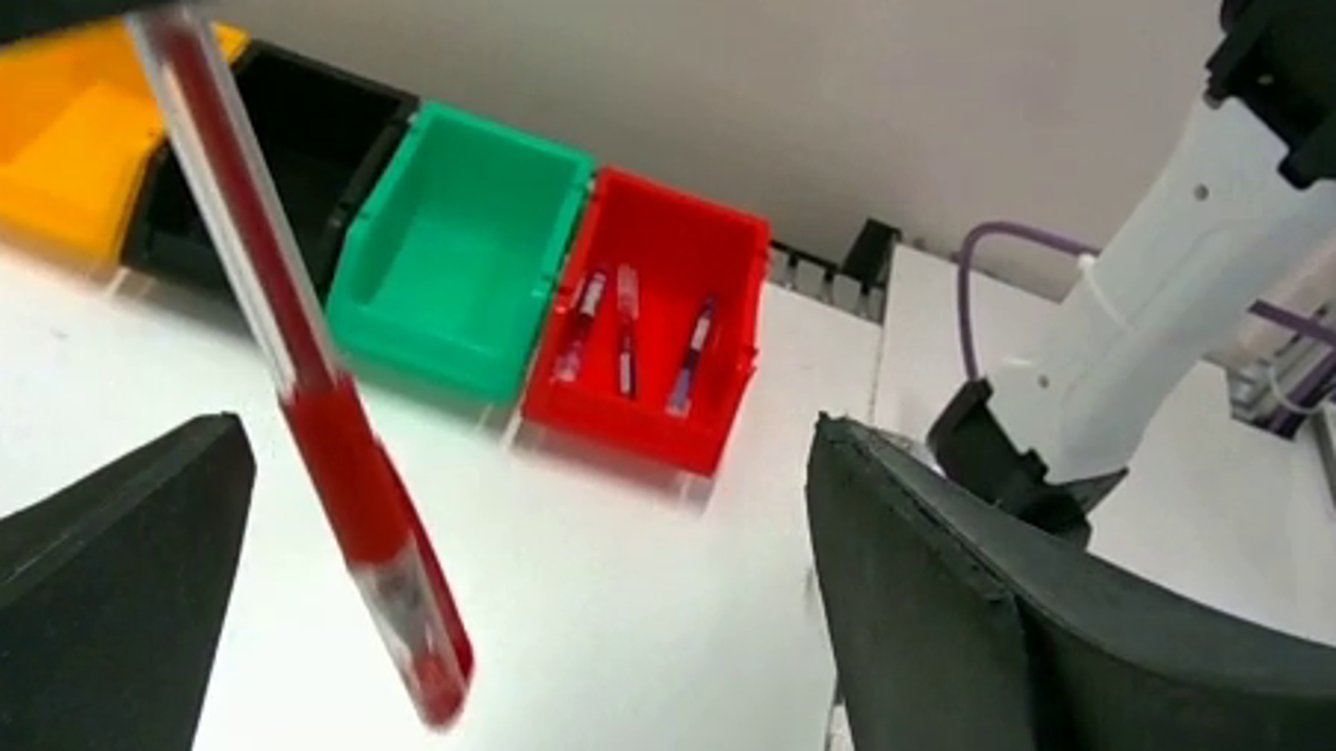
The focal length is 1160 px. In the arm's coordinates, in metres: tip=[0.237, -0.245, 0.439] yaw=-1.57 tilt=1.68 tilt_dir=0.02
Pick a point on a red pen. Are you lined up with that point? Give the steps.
Red pen: at (365, 498)
Where the gripper would land if lowered vertically: (471, 641)
Gap right in the image ≈ -0.019 m
Gap up in the image ≈ 0.003 m
Image right, in the arm's axes = (cos(yaw), sin(yaw)) = (cos(-1.57), sin(-1.57)) = (0.001, -1.000)
Image up, in the arm's axes = (-sin(yaw), cos(yaw)) = (1.000, 0.001)
Move = gap right · image right + gap up · image up = -0.019 · (0.001, -1.000) + 0.003 · (1.000, 0.001) = (0.003, 0.019) m
Target = tip + move = (0.237, -0.245) + (0.003, 0.019) = (0.240, -0.226) m
Length of the move = √(0.003² + 0.019²) = 0.019 m
Lined up (within 0.02 m)? 0.019 < 0.02, so yes
